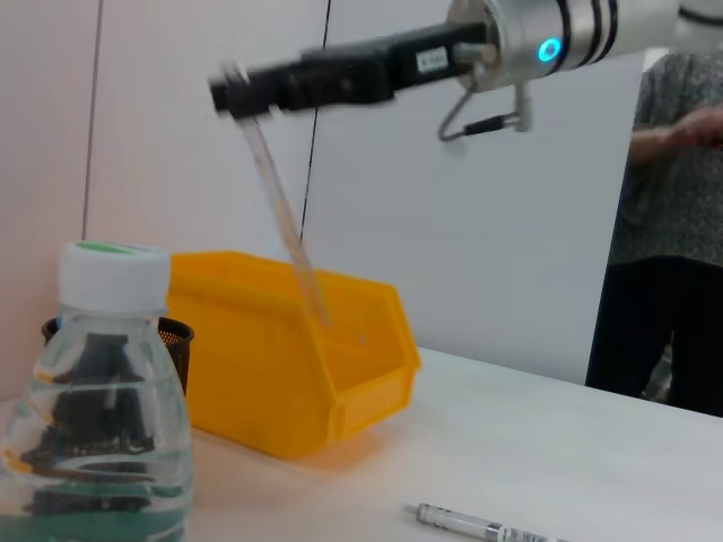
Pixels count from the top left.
Which object, the surface at [689, 229] or the surface at [503, 326], has more distance to the camera? Return JSON.
Answer: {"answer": "surface at [689, 229]"}
Does the surface at [345, 251] or the surface at [385, 518] sit farther from the camera? Return JSON.
Answer: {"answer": "surface at [345, 251]"}
Which is the more distant of the surface at [98, 31] and the surface at [380, 469]? Return JSON.
Answer: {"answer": "surface at [98, 31]"}
What's the depth of the surface at [588, 112] in this frame in mm? Return JSON.
Answer: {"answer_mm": 825}
Between the surface at [503, 326] and the surface at [380, 469], what's the distance in mm? Return JSON.
Answer: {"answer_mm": 413}
how far is the surface at [98, 31] from the surface at [385, 518] in real life
[mm] Return JSON.
Answer: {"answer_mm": 453}
